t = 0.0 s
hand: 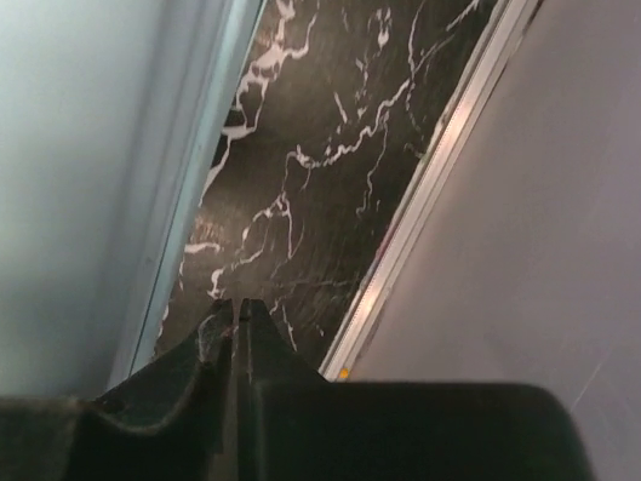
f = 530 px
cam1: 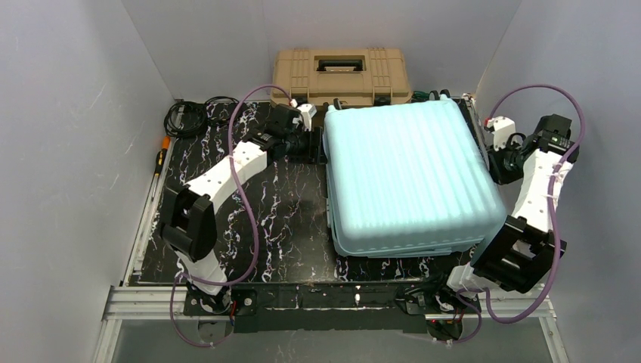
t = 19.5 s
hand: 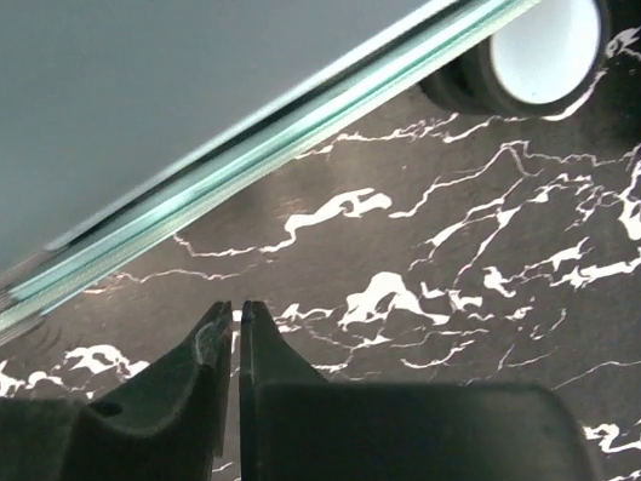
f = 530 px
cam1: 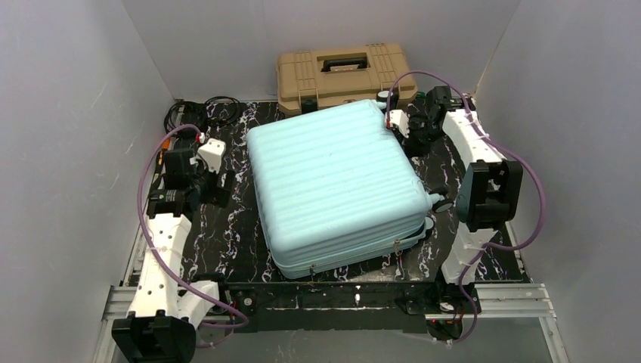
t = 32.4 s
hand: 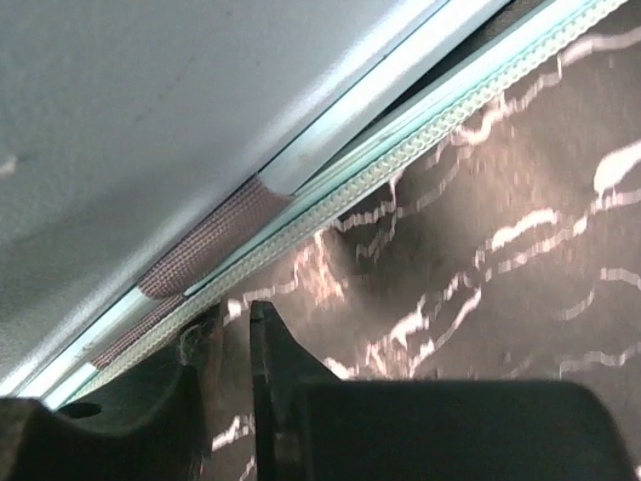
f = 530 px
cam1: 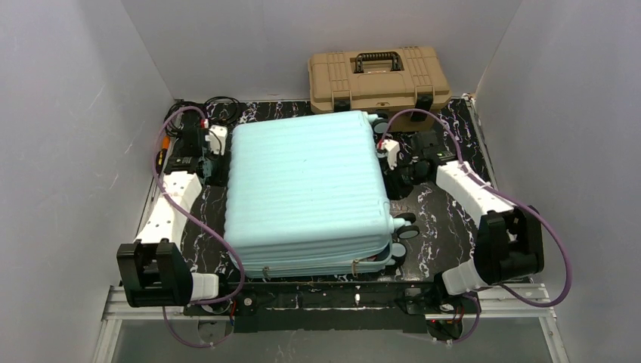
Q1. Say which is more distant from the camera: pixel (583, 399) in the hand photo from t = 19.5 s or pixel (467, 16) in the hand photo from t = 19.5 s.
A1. pixel (583, 399) in the hand photo from t = 19.5 s

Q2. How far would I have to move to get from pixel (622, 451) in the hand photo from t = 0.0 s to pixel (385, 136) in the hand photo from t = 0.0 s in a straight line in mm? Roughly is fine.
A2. roughly 198 mm

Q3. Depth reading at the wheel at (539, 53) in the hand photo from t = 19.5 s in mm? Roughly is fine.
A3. roughly 228 mm

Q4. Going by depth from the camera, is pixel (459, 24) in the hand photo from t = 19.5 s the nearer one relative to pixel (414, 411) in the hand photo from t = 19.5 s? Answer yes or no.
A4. no

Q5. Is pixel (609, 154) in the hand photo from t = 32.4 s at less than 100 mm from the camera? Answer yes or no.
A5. no

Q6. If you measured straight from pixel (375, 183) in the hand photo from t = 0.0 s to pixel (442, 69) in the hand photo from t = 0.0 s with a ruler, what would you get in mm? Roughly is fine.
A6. roughly 76 mm

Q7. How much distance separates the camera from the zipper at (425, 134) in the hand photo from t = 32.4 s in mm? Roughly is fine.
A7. roughly 129 mm

